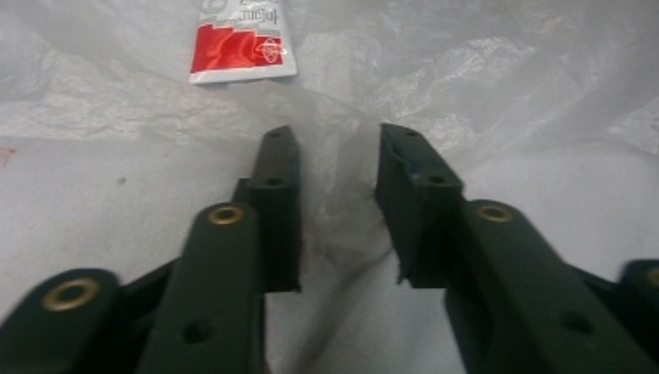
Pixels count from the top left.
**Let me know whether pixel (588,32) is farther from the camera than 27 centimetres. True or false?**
False.

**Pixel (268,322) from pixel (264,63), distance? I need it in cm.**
Around 7.8 centimetres.

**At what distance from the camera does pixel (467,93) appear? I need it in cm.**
Around 12.4 centimetres.

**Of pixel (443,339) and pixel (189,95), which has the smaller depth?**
Pixel (443,339).

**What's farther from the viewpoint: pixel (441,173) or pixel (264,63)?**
Pixel (264,63).

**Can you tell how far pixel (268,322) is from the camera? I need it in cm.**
Around 9.3 centimetres.

